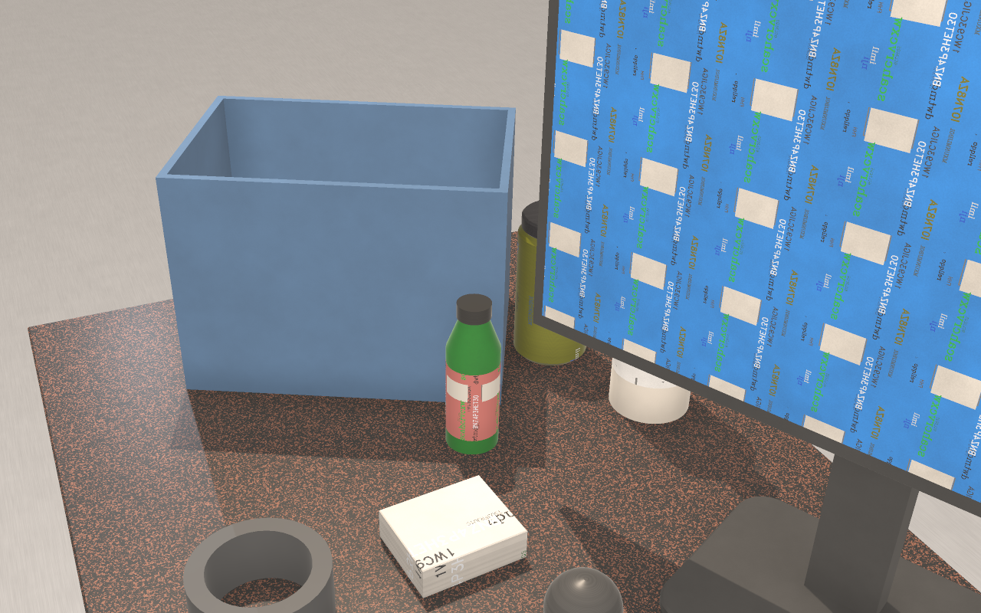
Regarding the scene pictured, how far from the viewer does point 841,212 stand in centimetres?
67.8

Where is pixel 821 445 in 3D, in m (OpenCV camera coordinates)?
(0.229, 0.096, 0.757)

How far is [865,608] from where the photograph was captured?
800mm

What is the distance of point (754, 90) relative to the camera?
0.68m

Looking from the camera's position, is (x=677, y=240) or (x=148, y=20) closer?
(x=677, y=240)

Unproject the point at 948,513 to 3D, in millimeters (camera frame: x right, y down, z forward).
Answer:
(859, 387, 2057)

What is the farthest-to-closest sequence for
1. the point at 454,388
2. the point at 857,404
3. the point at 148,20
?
1. the point at 148,20
2. the point at 454,388
3. the point at 857,404

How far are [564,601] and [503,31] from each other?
159.53 inches

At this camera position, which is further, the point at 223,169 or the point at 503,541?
the point at 223,169

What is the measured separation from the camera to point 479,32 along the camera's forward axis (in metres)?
4.56

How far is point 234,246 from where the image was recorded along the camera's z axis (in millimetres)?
963

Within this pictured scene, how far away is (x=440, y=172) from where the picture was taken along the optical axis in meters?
1.13

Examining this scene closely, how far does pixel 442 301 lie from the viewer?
3.216 ft

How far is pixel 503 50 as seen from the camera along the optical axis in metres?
4.36

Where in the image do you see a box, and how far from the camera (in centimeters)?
[452,535], 84.1 centimeters

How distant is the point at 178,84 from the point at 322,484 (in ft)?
10.85

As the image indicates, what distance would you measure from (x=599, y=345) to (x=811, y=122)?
0.849 feet

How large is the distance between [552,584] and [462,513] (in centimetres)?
11.2
